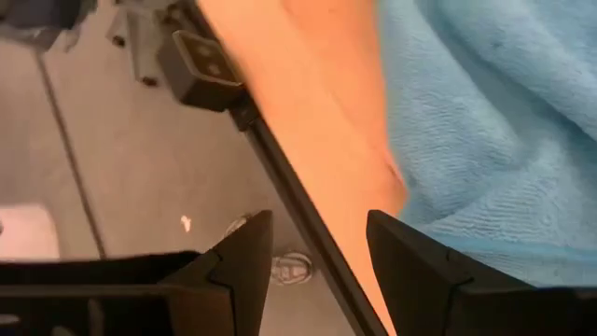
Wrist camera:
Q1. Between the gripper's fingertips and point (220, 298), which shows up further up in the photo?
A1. the gripper's fingertips

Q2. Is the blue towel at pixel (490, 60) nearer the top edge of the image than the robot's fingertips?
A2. yes

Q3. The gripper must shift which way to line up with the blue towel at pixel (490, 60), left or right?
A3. right

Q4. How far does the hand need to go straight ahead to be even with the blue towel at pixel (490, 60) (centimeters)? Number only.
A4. 6.7

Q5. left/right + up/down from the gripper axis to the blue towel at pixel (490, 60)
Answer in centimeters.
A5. right 8.8, then up 5.4

